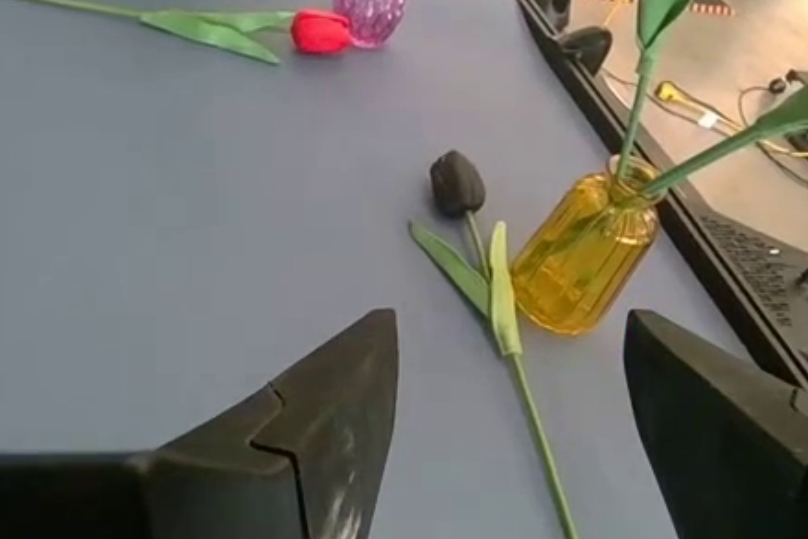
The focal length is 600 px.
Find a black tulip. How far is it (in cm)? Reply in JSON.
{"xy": [457, 184], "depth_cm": 39.8}
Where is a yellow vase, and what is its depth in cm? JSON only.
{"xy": [588, 245], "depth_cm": 34.1}
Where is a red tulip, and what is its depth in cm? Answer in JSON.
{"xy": [323, 37], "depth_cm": 48.3}
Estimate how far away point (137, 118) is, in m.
0.386
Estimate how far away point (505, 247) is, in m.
0.395
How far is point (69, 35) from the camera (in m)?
0.417
